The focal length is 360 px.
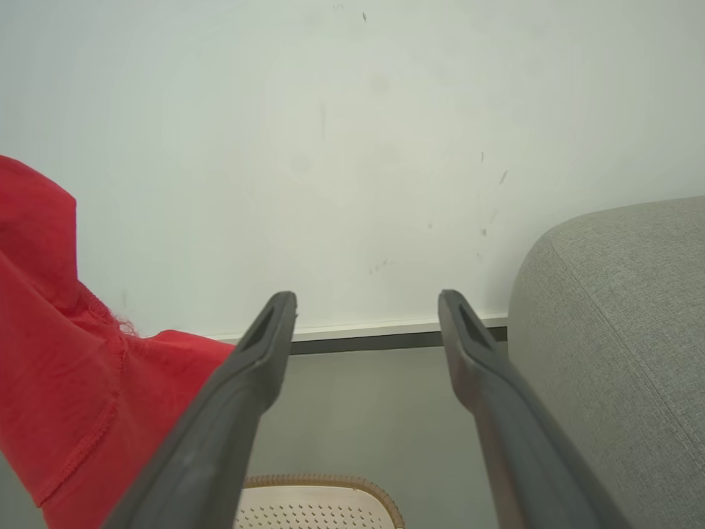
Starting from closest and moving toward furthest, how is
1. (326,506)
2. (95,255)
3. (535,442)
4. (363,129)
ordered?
(535,442) < (326,506) < (363,129) < (95,255)

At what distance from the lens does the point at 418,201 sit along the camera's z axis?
58.3cm

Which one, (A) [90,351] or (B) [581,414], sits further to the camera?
(B) [581,414]

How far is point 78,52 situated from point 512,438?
0.749m

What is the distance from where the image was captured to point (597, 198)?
1.742ft

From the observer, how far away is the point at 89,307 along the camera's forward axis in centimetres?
22.4

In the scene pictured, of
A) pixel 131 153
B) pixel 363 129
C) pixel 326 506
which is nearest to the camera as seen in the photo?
pixel 326 506

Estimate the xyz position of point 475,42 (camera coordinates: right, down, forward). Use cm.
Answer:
(16.3, -29.3, 46.9)

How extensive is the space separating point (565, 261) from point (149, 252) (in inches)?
28.10

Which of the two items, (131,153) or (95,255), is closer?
(131,153)

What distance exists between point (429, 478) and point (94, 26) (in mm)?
823

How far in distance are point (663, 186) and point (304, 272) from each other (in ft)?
2.009

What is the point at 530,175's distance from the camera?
53.3 cm

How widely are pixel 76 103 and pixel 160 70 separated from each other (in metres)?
0.165

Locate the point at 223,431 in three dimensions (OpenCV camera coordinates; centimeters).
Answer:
(-2.5, 3.3, 6.9)

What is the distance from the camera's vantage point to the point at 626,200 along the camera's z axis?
1.722 ft

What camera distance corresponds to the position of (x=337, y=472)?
53.6cm

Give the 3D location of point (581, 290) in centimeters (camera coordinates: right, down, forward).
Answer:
(22.6, 2.5, 32.8)

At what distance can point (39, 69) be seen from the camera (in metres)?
0.579

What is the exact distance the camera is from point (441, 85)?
50.1cm

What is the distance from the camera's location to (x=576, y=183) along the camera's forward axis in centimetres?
52.7

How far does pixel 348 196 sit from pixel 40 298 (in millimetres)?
452

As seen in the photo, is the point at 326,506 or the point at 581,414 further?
the point at 326,506
